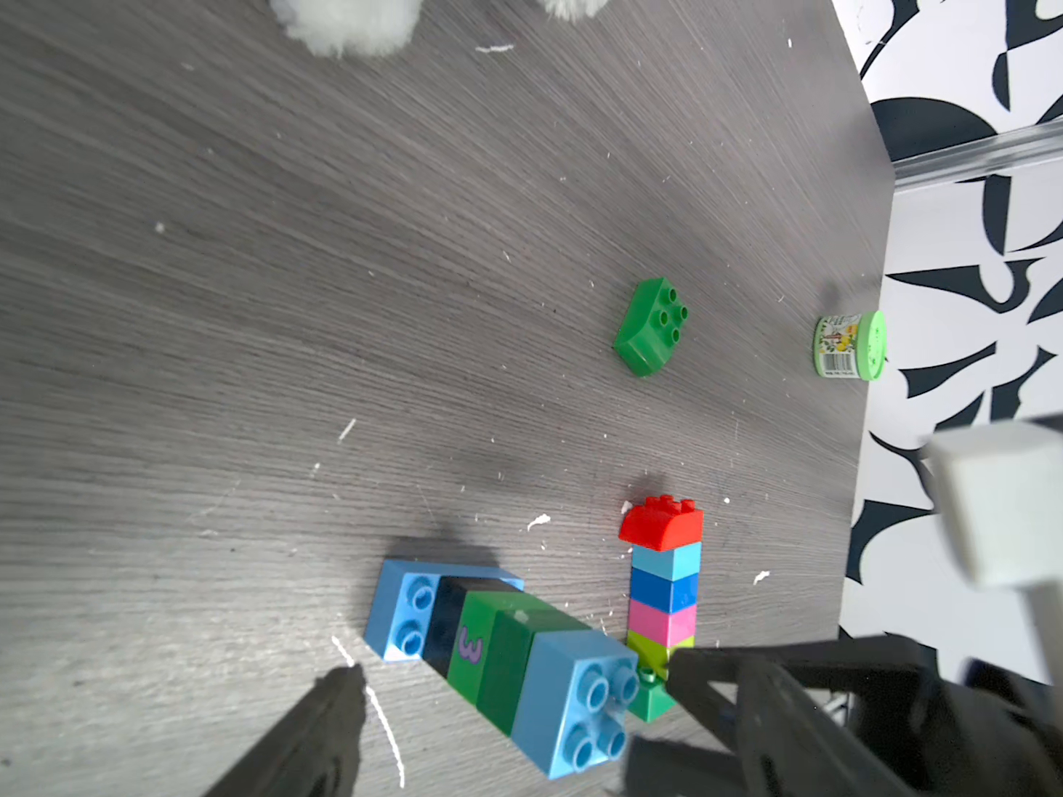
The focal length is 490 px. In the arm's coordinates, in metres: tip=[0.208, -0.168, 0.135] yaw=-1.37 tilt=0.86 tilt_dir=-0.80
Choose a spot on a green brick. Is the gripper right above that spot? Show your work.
Green brick: pixel (520, 625)
Where the gripper would land: (316, 553)
Error right in the image ≈ 0.039 m
Error up in the image ≈ -0.015 m
Image right, in the arm's axes = (cos(yaw), sin(yaw)) = (cos(-1.37), sin(-1.37)) = (0.199, -0.980)
Image up, in the arm's axes = (-sin(yaw), cos(yaw)) = (0.980, 0.199)
Move = error right × image right + error up × image up = 0.039 × (0.199, -0.980) + (-0.015) × (0.980, 0.199) = (-0.007, -0.041) m
Target = tip + move = (0.208, -0.168) + (-0.007, -0.041) = (0.201, -0.209) m
Length of the move = √((-0.007)² + (-0.041)²) = 0.042 m
Lined up (within 0.02 m)? 0.042 ≥ 0.02, so no
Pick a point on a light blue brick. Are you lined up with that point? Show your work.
Light blue brick: pixel (675, 564)
Where the gripper would land: (316, 553)
Error right in the image ≈ 0.196 m
Error up in the image ≈ -0.042 m
Image right, in the arm's axes = (cos(yaw), sin(yaw)) = (cos(-1.37), sin(-1.37)) = (0.199, -0.980)
Image up, in the arm's axes = (-sin(yaw), cos(yaw)) = (0.980, 0.199)
Move = error right × image right + error up × image up = 0.196 × (0.199, -0.980) + (-0.042) × (0.980, 0.199) = (-0.002, -0.200) m
Target = tip + move = (0.208, -0.168) + (-0.002, -0.200) = (0.206, -0.368) m
Length of the move = √((-0.002)² + (-0.200)²) = 0.200 m
Lined up (within 0.02 m)? 0.200 ≥ 0.02, so no
